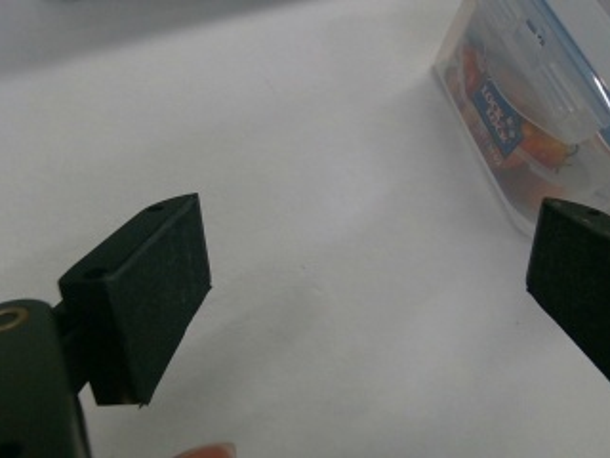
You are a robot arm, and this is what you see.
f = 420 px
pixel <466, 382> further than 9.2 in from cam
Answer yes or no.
No
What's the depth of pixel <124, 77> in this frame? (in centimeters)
About 18.3 cm
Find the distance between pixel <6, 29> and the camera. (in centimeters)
About 18.6 cm
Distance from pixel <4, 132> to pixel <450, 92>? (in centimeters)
About 19.3 cm
